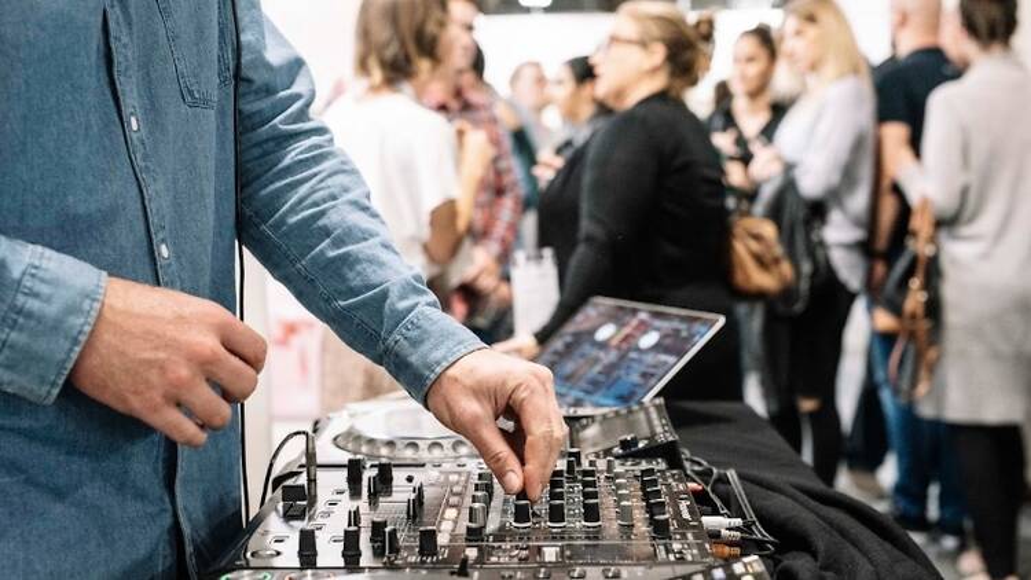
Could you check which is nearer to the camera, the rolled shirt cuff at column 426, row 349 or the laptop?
The rolled shirt cuff.
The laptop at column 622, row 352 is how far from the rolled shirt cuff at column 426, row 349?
Approx. 2.8 ft.
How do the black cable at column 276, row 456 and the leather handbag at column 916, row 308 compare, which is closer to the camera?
The black cable.
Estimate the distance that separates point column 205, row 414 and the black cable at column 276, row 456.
Approx. 1.1 ft.
